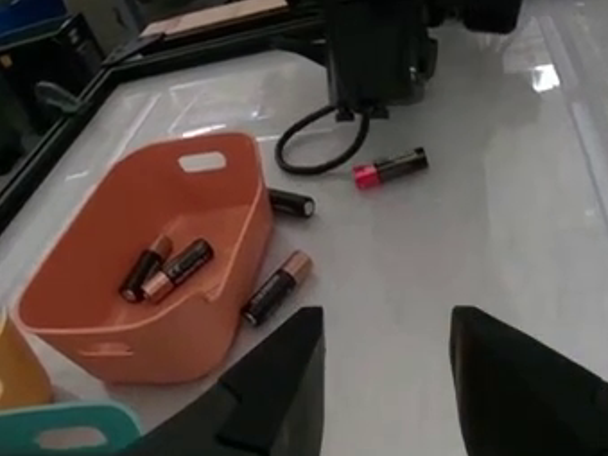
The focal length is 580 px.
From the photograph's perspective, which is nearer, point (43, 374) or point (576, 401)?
point (576, 401)

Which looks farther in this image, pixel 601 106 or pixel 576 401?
pixel 601 106

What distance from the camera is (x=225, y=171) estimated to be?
0.381 metres

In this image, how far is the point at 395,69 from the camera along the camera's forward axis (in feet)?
1.129

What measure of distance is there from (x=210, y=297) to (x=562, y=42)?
348 millimetres

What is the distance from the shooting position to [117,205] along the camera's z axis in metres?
0.372

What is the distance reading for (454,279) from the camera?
0.304 m

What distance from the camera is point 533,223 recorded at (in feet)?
1.039

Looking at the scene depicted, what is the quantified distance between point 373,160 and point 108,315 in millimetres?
201

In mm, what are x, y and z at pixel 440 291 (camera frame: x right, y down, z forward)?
(72, 33, 301)

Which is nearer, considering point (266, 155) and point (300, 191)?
point (300, 191)

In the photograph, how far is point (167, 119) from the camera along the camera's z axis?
55.7cm

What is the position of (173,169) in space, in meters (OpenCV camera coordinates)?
(-0.087, -0.039, 0.393)

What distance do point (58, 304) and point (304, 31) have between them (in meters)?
0.390

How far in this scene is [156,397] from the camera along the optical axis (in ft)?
1.004

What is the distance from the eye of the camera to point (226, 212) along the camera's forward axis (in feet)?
1.310

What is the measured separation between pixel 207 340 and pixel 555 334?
16.7 cm
